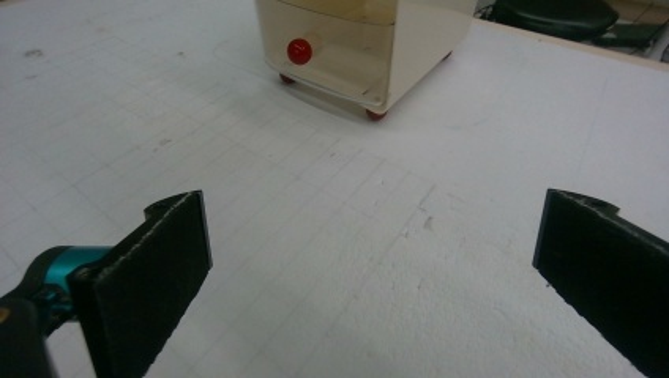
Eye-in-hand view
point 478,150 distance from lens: 10 in
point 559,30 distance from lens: 36 in
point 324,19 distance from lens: 9 in
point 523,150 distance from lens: 10 in
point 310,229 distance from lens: 8 in
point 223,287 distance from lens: 7 in
